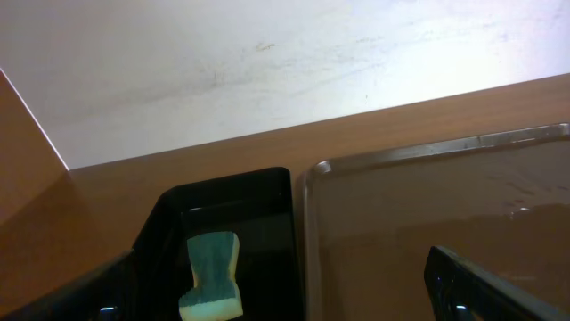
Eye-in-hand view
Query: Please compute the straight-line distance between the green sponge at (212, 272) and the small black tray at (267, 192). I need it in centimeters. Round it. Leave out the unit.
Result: 15
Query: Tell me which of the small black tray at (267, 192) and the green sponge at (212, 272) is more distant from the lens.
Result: small black tray
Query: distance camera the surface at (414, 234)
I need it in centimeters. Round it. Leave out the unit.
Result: 31
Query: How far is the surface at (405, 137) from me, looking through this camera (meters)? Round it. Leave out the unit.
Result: 0.49
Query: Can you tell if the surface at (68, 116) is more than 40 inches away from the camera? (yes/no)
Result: No
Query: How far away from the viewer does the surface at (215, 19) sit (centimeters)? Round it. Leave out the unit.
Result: 52
